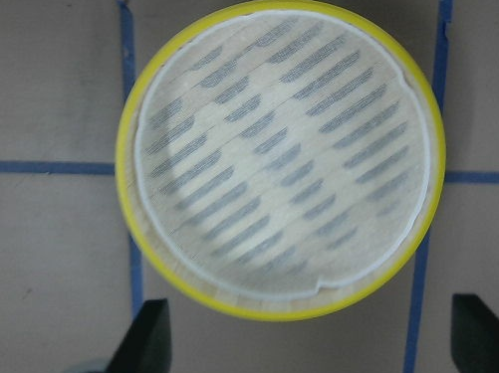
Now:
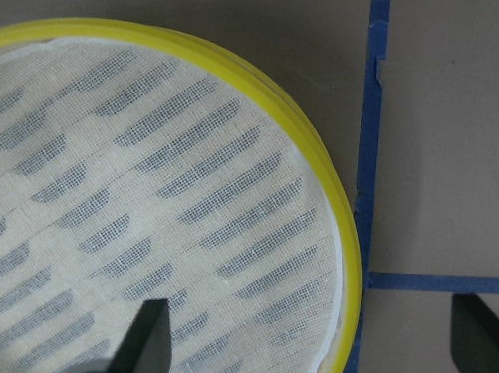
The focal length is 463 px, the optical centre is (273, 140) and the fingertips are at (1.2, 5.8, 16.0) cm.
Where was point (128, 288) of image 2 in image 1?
[285, 178]
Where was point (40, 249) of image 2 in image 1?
[228, 153]
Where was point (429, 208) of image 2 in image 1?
[479, 124]
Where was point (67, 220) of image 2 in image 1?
[247, 133]
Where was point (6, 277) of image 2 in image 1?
[205, 172]
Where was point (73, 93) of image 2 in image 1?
[255, 48]
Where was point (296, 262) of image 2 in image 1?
[396, 156]
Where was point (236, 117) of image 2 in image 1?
[359, 61]
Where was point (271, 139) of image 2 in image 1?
[382, 75]
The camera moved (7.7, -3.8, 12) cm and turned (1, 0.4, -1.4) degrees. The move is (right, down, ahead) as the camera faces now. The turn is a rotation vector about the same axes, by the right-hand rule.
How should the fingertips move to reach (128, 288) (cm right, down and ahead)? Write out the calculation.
In image 1: (285, 178)
Lens distortion: small
Without the rotation = (285, 178) rotated by (-1, -0.4, 1.4) degrees = (281, 186)
Parallax in x = 281 − 128 = 153 px
Pixels from centre = 281 − 273 = 8 px
Depth = (focal length × move right − pixels from centre × move ahead) / parallax = (463 × 7.7 − 8 × 12) / 153 = (3565.1 − 96) / 153 = 3469.1 / 153 = 22.7 cm
Right of the camera = (x − centre x) × depth / focal length = (128 − 273) × 22.7 / 463 = -7.1 cm
Down from the camera = (y − centre y) × depth / focal length = (288 − 140) × 22.7 / 463 = 7.3 cm
Offset = (right, down, depth) − fingertips = (-7.1, 7.3, 22.7) − (1.2, 5.8, 16.0) = (-8.3, 1.5, 6.7) cm
Would the fingertips close on that exact spot? no
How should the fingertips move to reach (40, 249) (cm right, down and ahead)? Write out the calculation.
In image 1: (228, 153)
Lens distortion: small
Without the rotation = (228, 153) rotated by (-1, -0.4, 1.4) degrees = (224, 160)
Parallax in x = 224 − 40 = 184 px
Pixels from centre = 224 − 273 = -49 px
Depth = (focal length × move right − pixels from centre × move ahead) / parallax = (463 × 7.7 − (-49) × 12) / 184 = (3565.1 − (-588)) / 184 = 4153.1 / 184 = 22.6 cm
Right of the camera = (x − centre x) × depth / focal length = (40 − 273) × 22.6 / 463 = -11.4 cm
Down from the camera = (y − centre y) × depth / focal length = (249 − 140) × 22.6 / 463 = 5.3 cm
Offset = (right, down, depth) − fingertips = (-11.4, 5.3, 22.6) − (1.2, 5.8, 16.0) = (-12.6, -0.5, 6.6) cm
Would the fingertips close on that exact spot? no
